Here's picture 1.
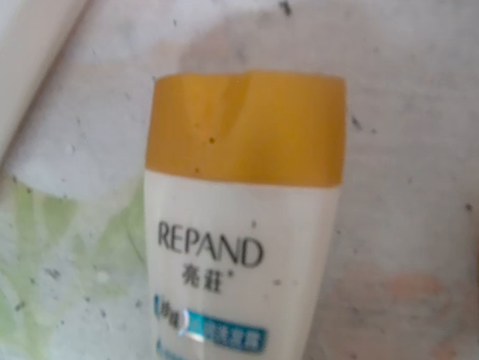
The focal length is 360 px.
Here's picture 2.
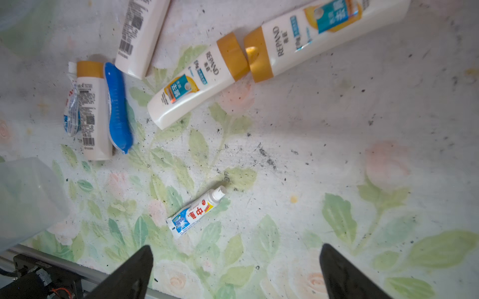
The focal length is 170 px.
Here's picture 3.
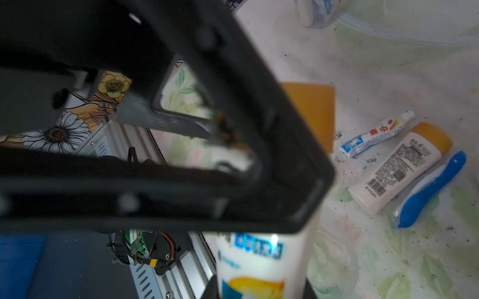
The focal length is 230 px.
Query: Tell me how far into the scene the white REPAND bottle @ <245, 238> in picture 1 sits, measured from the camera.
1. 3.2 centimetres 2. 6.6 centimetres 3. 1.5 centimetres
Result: 2
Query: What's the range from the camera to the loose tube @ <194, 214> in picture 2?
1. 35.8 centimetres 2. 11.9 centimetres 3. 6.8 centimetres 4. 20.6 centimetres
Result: 4
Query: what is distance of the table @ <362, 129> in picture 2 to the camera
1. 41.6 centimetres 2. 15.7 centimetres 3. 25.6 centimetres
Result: 2
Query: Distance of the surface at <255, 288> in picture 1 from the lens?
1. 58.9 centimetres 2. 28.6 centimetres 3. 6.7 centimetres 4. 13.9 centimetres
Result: 3
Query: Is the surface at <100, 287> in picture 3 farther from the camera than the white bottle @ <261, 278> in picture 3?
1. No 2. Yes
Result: 2
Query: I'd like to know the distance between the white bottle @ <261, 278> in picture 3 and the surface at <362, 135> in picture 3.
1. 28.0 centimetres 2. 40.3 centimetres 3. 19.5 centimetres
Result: 1
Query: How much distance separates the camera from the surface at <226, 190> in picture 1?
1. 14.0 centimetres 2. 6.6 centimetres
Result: 2
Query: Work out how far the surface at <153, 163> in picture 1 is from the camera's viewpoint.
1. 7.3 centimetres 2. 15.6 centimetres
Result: 1
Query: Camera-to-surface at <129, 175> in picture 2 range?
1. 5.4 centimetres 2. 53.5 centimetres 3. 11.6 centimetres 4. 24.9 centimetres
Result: 4
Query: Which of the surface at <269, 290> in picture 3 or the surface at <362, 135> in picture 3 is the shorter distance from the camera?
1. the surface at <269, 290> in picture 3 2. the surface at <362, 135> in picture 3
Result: 1
